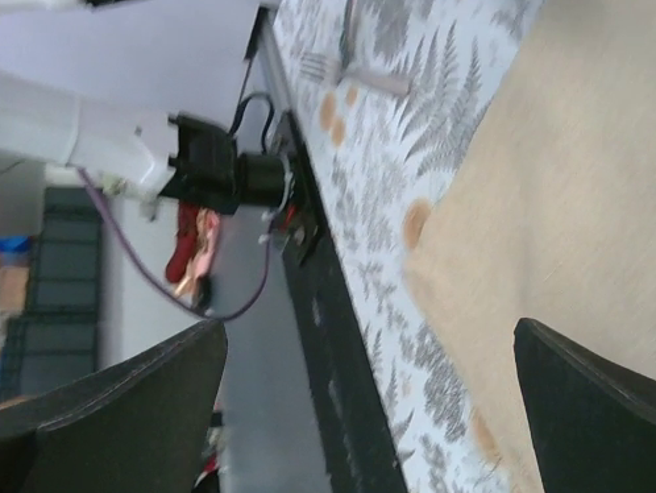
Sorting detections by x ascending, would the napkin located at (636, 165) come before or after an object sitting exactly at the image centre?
after
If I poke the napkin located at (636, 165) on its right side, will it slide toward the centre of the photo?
yes
